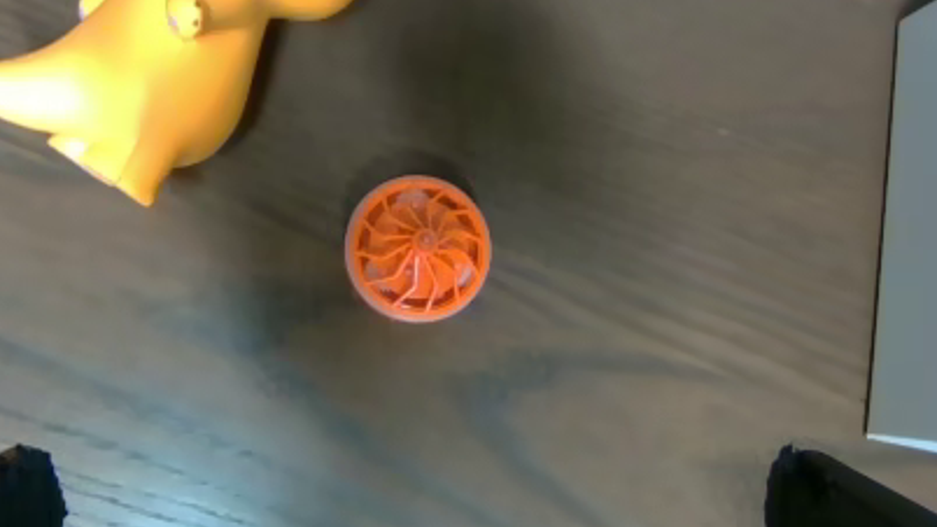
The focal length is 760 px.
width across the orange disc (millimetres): 51
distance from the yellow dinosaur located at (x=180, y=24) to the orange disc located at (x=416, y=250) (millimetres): 105
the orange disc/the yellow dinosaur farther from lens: orange disc
